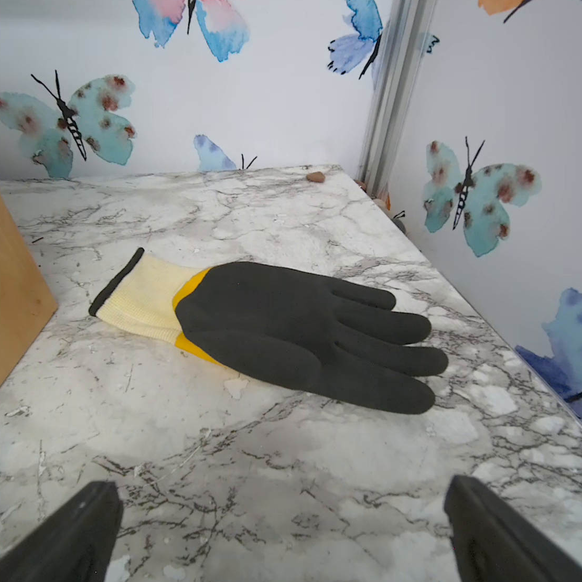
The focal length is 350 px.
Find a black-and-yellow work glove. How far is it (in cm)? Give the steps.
Pixel: (309, 332)
Endpoints: (108, 283), (446, 366)
Size in pixels = √((446 - 108)² + (366 - 283)²) = 348 px
Real size ≈ 24.1 cm
Distance = focal length · real size / size in pixels = 350 · 24.1 / 348 = 24.2 cm
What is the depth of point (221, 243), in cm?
34.7
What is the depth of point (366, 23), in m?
0.409
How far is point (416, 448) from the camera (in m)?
0.210
